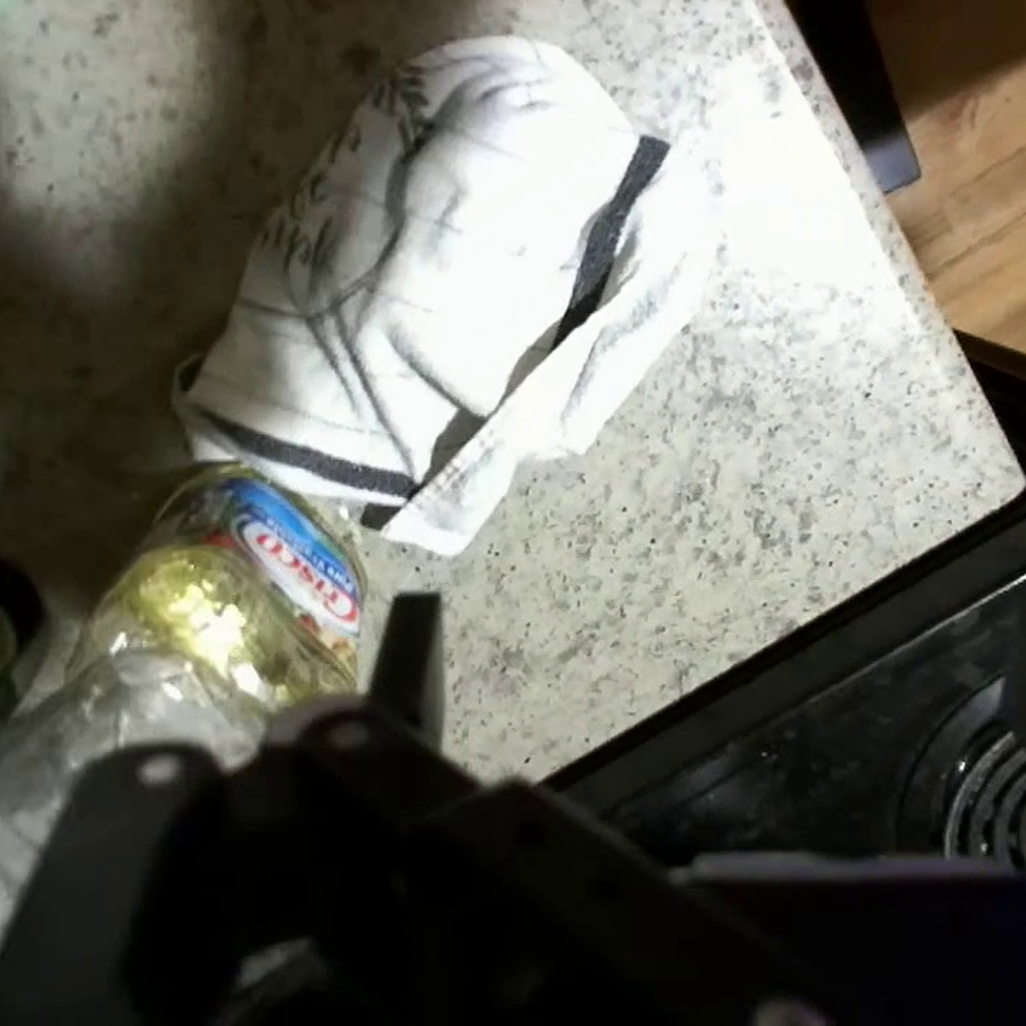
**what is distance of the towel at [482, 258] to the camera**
42.1 centimeters

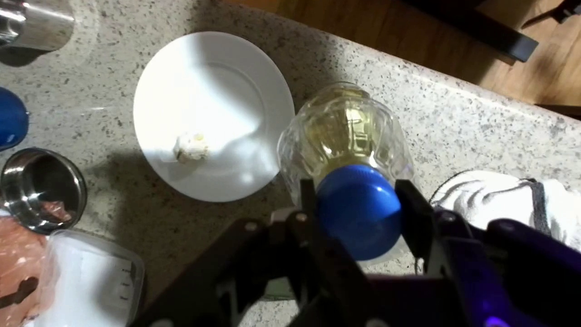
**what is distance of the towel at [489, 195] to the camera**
38.7 centimeters

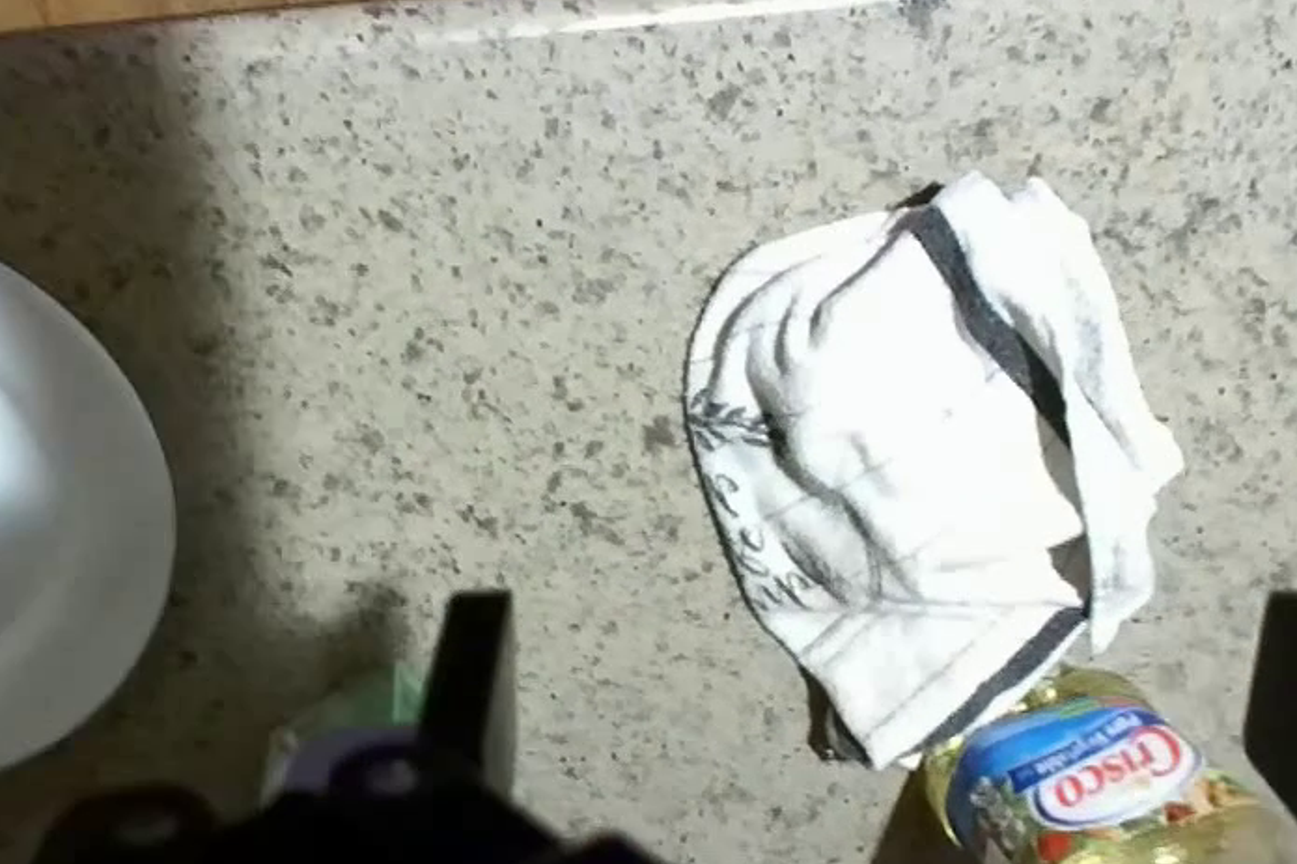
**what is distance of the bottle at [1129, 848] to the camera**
49.3 centimeters

